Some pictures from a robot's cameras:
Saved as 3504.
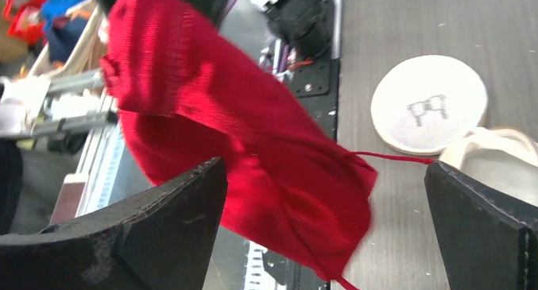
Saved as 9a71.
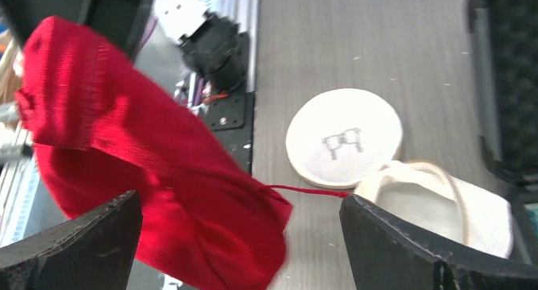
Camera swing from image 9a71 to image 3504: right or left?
Left

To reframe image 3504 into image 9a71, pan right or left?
Right

